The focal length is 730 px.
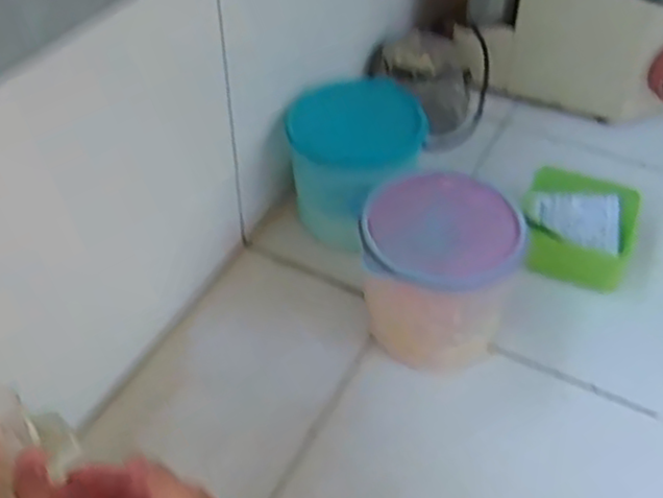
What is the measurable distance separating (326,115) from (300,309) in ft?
0.741

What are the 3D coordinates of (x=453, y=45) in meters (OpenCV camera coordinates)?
(0.188, -0.313, 1.100)

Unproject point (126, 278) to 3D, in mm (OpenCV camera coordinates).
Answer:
(-194, 26, 698)

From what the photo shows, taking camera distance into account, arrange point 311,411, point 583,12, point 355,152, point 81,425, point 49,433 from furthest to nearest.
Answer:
point 583,12 → point 355,152 → point 311,411 → point 81,425 → point 49,433

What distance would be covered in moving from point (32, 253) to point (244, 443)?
26.5 centimetres

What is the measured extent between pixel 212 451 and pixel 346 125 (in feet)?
1.261

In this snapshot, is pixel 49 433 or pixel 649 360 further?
pixel 649 360

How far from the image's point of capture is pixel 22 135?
0.646 meters

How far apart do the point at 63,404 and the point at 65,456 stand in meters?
0.069

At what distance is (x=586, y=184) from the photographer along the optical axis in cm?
91.6

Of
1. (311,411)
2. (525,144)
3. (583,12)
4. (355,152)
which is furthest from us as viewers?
(525,144)

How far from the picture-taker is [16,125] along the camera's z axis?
642 millimetres

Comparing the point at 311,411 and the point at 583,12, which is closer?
the point at 311,411

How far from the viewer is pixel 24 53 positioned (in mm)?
499

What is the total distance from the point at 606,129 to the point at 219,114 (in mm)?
630

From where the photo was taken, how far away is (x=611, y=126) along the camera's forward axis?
43.13 inches

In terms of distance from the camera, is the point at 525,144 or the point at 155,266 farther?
the point at 525,144

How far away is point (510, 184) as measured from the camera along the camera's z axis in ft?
3.516

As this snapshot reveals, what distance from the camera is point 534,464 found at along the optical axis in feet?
2.590

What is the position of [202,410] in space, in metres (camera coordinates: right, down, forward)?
(-0.123, 0.152, 0.716)

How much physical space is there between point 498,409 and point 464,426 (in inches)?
1.62

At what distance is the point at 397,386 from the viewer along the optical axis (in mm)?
829

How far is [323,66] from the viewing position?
102.0 cm
